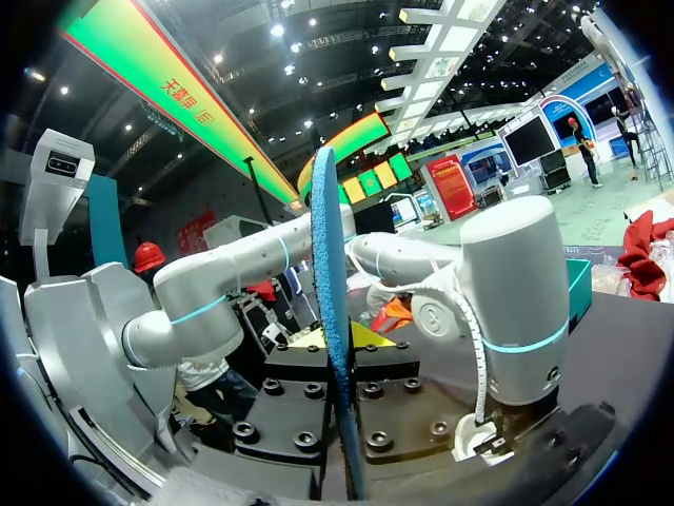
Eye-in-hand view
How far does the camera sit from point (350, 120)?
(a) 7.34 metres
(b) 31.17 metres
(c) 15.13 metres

(a) 7.34 metres

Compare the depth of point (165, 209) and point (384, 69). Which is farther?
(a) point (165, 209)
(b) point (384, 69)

(a) point (165, 209)

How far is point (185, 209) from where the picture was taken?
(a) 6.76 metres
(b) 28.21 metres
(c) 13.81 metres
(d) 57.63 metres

(a) 6.76 metres

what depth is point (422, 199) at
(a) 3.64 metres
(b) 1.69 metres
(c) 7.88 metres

(c) 7.88 metres

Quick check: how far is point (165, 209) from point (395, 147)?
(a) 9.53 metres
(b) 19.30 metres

(a) 9.53 metres

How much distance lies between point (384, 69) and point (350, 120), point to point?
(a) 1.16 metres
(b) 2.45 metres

(b) 2.45 metres

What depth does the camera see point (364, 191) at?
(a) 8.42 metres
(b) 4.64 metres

(a) 8.42 metres

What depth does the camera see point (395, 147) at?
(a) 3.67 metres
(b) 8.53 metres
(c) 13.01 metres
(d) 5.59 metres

(b) 8.53 metres

